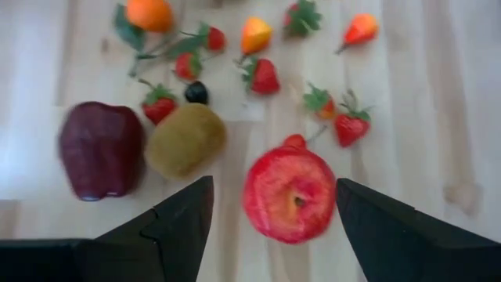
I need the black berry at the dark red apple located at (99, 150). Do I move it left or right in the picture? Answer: left
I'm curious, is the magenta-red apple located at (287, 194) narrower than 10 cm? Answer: yes
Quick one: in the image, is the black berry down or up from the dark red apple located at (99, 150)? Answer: up
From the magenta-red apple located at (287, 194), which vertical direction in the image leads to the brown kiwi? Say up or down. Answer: up
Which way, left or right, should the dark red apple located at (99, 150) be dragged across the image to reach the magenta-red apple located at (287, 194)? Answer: right
